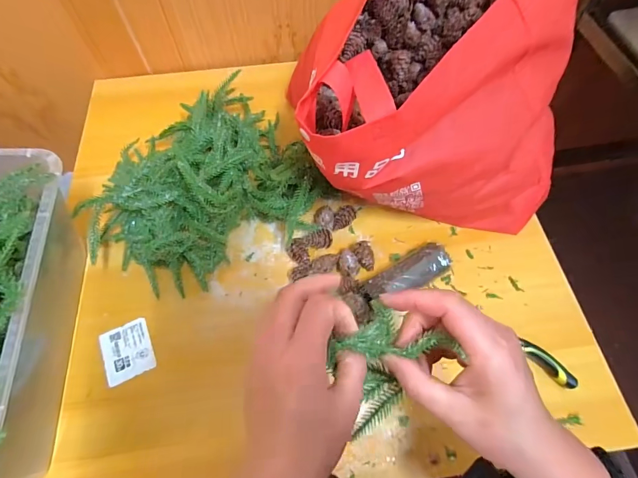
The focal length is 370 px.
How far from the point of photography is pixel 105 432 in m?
0.362

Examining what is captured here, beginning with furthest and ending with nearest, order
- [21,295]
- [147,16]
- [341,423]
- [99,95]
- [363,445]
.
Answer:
1. [99,95]
2. [147,16]
3. [363,445]
4. [21,295]
5. [341,423]

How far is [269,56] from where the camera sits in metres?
0.625

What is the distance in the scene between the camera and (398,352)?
23.3 cm

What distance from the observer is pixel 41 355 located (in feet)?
1.176

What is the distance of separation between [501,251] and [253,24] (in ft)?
1.595

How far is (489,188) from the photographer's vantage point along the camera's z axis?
40.2 centimetres

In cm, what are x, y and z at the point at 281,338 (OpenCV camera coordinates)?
(-2.2, 5.8, 21.5)

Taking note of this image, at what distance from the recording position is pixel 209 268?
421 millimetres

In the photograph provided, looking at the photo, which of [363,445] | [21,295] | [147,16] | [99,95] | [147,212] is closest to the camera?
[21,295]

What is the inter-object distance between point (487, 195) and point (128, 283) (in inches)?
16.43

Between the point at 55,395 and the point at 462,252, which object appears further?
the point at 462,252

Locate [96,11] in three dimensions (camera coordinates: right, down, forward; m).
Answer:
(-0.315, -0.322, 0.524)

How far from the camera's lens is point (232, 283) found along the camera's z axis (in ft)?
1.405

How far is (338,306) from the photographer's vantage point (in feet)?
0.734

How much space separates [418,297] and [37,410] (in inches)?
14.61

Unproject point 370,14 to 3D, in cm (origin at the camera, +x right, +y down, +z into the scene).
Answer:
(6.1, -26.4, 43.5)

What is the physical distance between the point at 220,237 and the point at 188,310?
0.089 meters

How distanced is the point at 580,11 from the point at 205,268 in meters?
0.727

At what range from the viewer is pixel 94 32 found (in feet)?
1.785

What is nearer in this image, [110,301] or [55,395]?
[55,395]

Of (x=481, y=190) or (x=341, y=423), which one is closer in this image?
(x=341, y=423)

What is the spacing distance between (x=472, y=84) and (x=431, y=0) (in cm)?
19.4
